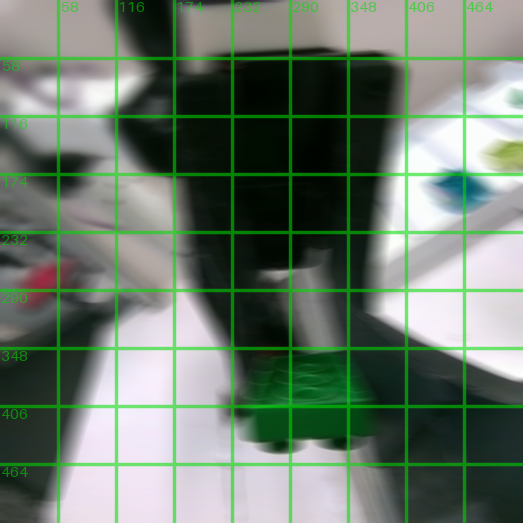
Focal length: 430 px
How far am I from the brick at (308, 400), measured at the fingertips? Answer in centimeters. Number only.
4.9
